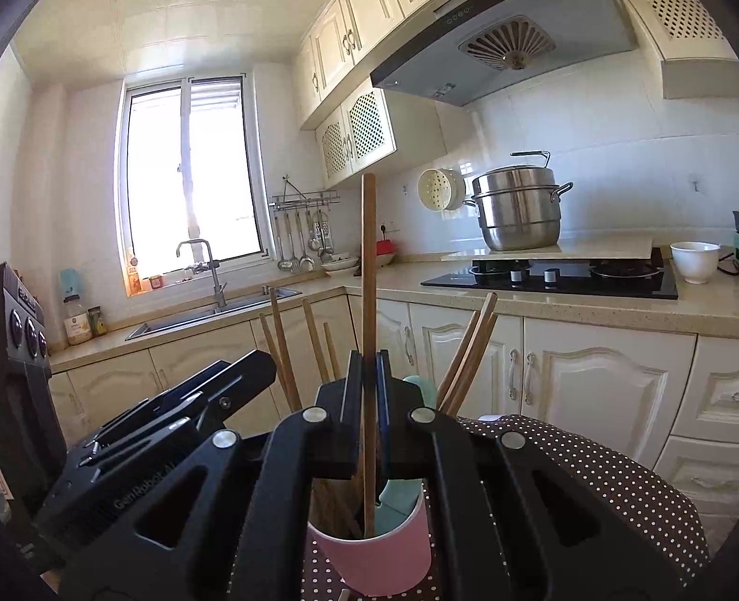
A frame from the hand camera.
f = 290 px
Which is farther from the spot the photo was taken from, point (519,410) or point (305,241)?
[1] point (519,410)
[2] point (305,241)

2

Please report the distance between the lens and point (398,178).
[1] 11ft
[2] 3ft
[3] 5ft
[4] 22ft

3

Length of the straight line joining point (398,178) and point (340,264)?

2ft

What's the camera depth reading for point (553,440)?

1ft

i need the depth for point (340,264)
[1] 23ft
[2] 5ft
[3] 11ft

2

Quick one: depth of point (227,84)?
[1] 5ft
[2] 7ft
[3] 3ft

1

